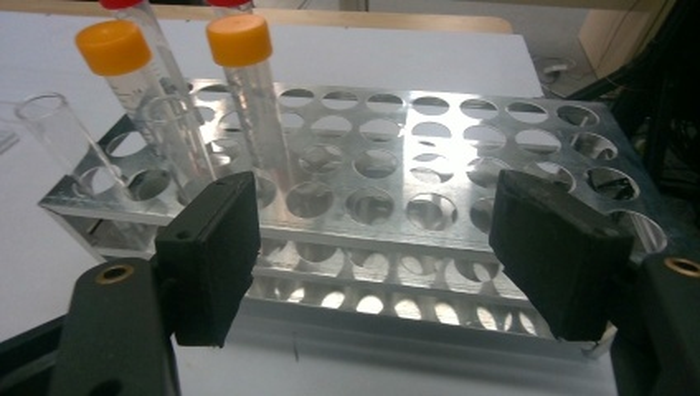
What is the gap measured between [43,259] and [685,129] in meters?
1.47

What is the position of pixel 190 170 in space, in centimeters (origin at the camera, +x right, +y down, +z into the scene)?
(-6.7, -1.1, 15.2)

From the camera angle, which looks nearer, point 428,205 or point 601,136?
point 428,205

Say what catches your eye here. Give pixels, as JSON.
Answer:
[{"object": "uncapped clear tube", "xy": [48, 136]}]

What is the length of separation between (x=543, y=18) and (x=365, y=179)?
2410mm

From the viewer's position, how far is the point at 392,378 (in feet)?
0.54

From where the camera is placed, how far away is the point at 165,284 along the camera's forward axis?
0.07m

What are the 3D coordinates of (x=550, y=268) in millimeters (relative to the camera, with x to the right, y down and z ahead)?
(44, 15, 78)

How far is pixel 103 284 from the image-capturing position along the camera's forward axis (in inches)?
2.53

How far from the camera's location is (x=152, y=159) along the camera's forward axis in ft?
0.52

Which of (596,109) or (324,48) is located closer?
(596,109)

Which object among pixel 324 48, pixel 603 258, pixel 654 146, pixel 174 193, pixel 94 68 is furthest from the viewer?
pixel 654 146

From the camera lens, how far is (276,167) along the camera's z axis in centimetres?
15.1

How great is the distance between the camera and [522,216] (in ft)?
0.28

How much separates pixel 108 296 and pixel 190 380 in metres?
0.13

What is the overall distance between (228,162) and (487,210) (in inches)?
4.27

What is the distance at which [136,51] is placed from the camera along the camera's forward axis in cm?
12.4

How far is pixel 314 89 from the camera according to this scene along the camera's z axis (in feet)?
0.64
